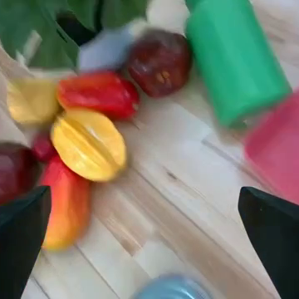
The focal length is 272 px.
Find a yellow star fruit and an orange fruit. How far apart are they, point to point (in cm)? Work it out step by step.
Yellow star fruit: at (89, 143), depth ~ 30.7 cm
Orange fruit: at (66, 203), depth ~ 31.3 cm
Gap across the image ~ 7.4 cm
Depth gap = 31.3 - 30.7 = 0.6 cm
Straight-line distance = sqrt(gap across the image**2 + depth gap**2) = sqrt(7.4**2 + 0.6**2) = 7.4 cm
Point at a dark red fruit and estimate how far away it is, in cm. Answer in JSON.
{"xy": [159, 60], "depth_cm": 29.6}
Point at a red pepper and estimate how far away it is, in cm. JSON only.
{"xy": [100, 93], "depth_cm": 32.8}
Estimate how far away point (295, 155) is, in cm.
27.9
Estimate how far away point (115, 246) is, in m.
0.327
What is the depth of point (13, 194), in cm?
34.5
